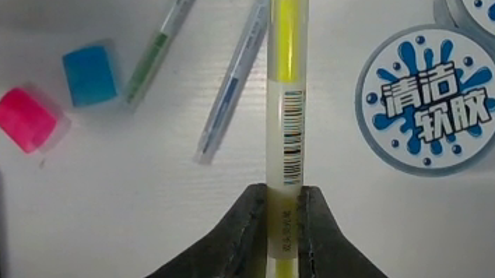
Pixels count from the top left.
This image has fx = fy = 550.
### Tell me if the blue square would slide into a 1 centimetre opening without touching the sides.
A: No
B: Yes
A

### Please compute the straight-line distance between the thin yellow pen at (287,34) and the blue square at (88,69).
A: 39 centimetres
B: 22 centimetres
C: 12 centimetres
B

### What depth would a depth sensor at the camera report for the thin yellow pen?
A: 13 centimetres
B: 19 centimetres
A

